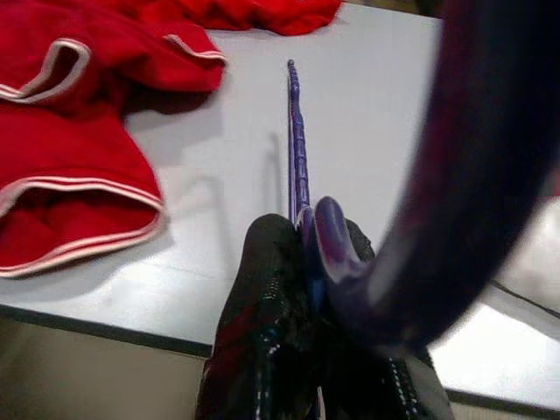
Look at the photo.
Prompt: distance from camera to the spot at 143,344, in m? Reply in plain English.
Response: The spot at 143,344 has a depth from the camera of 0.180 m.

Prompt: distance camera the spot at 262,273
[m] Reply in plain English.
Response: The camera sees the spot at 262,273 at a depth of 0.064 m.

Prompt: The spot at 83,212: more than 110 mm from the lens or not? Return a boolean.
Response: True

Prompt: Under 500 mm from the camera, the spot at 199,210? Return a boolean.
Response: True

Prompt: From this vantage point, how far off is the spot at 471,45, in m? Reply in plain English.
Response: From where the picture was taken, the spot at 471,45 is about 0.045 m away.

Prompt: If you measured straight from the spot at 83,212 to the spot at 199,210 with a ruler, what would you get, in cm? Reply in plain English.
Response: The 3D distance between the spot at 83,212 and the spot at 199,210 comes to 6.9 cm.

